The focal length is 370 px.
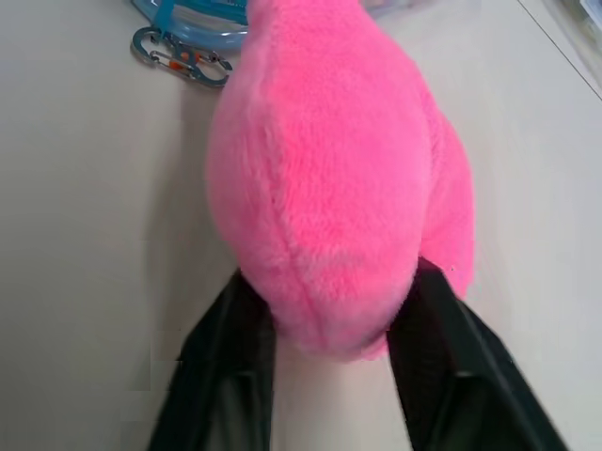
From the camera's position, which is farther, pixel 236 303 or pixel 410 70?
pixel 410 70

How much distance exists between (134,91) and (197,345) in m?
0.106

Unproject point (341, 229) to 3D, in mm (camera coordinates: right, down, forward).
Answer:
(7, 1, 61)

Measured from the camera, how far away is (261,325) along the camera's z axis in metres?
0.063

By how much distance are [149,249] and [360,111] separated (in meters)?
0.075

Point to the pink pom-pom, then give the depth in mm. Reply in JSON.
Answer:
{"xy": [339, 179], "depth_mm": 62}

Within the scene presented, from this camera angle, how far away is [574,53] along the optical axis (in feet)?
0.884

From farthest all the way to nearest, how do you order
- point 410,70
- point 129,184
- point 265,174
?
point 129,184 > point 410,70 > point 265,174

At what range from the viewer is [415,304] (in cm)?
6.7

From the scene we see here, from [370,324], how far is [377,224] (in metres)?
0.018

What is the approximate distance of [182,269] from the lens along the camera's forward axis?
0.110 metres

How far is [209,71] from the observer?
14.3 cm

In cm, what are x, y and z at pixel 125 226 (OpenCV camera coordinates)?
(-5.1, 0.1, 11.1)

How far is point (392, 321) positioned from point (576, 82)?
0.907 ft

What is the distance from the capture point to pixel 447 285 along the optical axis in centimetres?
6.7

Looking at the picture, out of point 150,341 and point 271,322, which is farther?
point 150,341

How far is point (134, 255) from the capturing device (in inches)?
4.27

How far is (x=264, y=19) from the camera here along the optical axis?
0.256 ft
